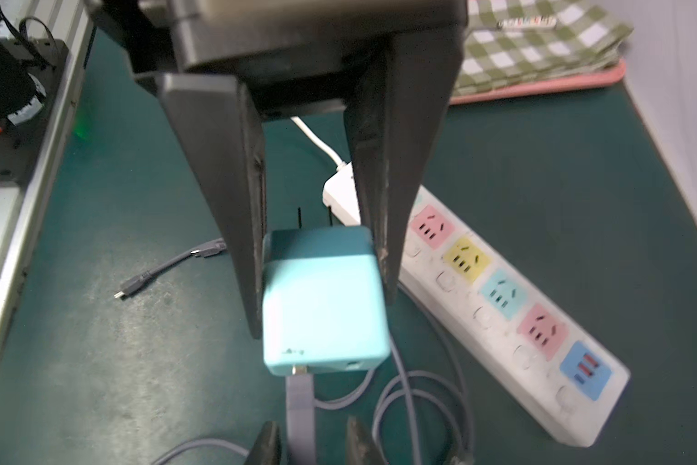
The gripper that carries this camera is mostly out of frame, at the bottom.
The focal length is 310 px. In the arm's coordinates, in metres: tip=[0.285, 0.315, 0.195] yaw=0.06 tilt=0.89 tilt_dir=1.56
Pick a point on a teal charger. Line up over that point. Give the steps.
Teal charger: pixel (326, 325)
Where the gripper would land: (310, 440)
Gap right in the picture ≈ 0.002 m
Gap up in the picture ≈ 0.029 m
Picture right, in the arm's axes = (cos(yaw), sin(yaw)) = (cos(0.06), sin(0.06)) = (0.998, 0.060)
Picture up, in the arm's axes = (-sin(yaw), cos(yaw)) = (-0.060, 0.998)
Move = gap right × picture right + gap up × picture up = 0.002 × (0.998, 0.060) + 0.029 × (-0.060, 0.998) = (0.000, 0.029) m
Target = tip + move = (0.285, 0.315) + (0.000, 0.029) = (0.285, 0.344) m
Distance to move = √(0.000² + 0.029²) = 0.029 m
Lined up before the move (within 0.02 m)? 0.029 ≥ 0.02, so no
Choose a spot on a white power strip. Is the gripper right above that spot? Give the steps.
White power strip: pixel (563, 376)
Where the gripper would land: (310, 440)
Gap right in the picture ≈ 0.228 m
Gap up in the picture ≈ 0.036 m
Picture right, in the arm's axes = (cos(yaw), sin(yaw)) = (cos(0.06), sin(0.06)) = (0.998, 0.060)
Picture up, in the arm's axes = (-sin(yaw), cos(yaw)) = (-0.060, 0.998)
Move = gap right × picture right + gap up × picture up = 0.228 × (0.998, 0.060) + 0.036 × (-0.060, 0.998) = (0.225, 0.050) m
Target = tip + move = (0.285, 0.315) + (0.225, 0.050) = (0.510, 0.365) m
Distance to move = √(0.225² + 0.050²) = 0.230 m
Lined up (within 0.02 m)? 0.230 ≥ 0.02, so no
